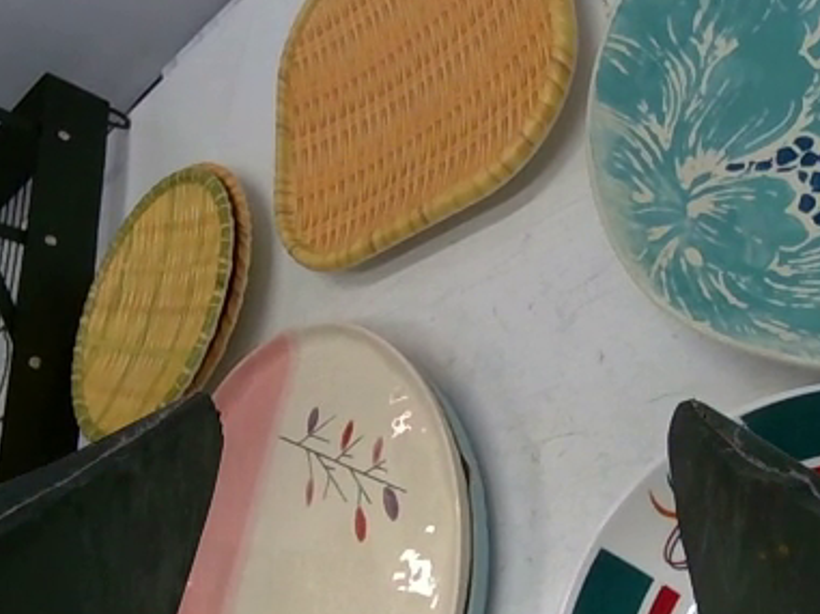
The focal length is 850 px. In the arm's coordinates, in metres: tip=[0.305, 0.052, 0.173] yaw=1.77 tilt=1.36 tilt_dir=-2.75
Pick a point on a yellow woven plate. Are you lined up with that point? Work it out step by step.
Yellow woven plate: pixel (427, 61)
Spot straight below the gripper: (781, 527)
Error right in the picture ~ -0.153 m
Error up in the picture ~ 0.254 m
Picture right, in the arm's axes = (cos(yaw), sin(yaw)) = (cos(1.77), sin(1.77)) = (-0.198, 0.980)
Picture up, in the arm's axes = (-sin(yaw), cos(yaw)) = (-0.980, -0.198)
Move = error right * picture right + error up * picture up = -0.153 * (-0.198, 0.980) + 0.254 * (-0.980, -0.198) = (-0.219, -0.200) m
New position = tip + move = (0.305, 0.052) + (-0.219, -0.200) = (0.086, -0.148) m
Distance to move = sqrt((-0.219)**2 + (-0.200)**2) = 0.297 m
Lined up (within 0.02 m)? 0.297 >= 0.02, so no
